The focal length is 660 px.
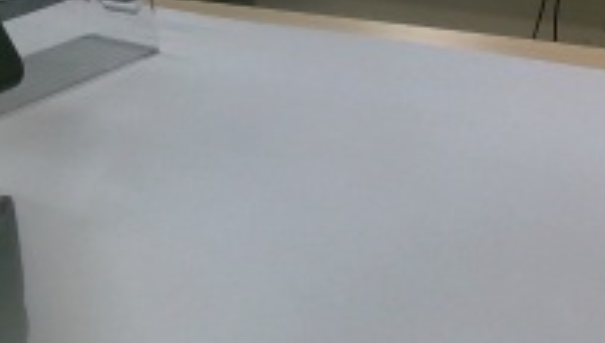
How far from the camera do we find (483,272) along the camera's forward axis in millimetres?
252

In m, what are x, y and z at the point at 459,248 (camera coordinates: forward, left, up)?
(0.266, -0.063, -0.031)

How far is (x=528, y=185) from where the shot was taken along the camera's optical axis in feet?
1.003

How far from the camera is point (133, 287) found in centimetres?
25.5

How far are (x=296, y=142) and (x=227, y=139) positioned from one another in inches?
1.56

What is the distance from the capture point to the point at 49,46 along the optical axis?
1.417ft

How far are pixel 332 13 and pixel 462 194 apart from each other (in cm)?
158.5

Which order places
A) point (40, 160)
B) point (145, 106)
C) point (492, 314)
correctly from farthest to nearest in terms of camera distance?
1. point (145, 106)
2. point (40, 160)
3. point (492, 314)

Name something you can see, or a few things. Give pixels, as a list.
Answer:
- clear box (70, 25)

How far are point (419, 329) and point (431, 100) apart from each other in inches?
7.92

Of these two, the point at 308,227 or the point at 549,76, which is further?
the point at 549,76

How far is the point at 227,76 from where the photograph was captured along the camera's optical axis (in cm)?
45.6

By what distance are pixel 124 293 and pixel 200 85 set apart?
219 mm

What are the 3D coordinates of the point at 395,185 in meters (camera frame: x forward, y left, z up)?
(0.313, -0.044, -0.007)

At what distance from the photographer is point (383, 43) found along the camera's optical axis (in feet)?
1.628

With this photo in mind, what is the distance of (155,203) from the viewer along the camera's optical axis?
1.020ft

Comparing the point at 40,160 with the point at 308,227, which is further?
the point at 40,160

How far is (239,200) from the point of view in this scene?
30.8cm
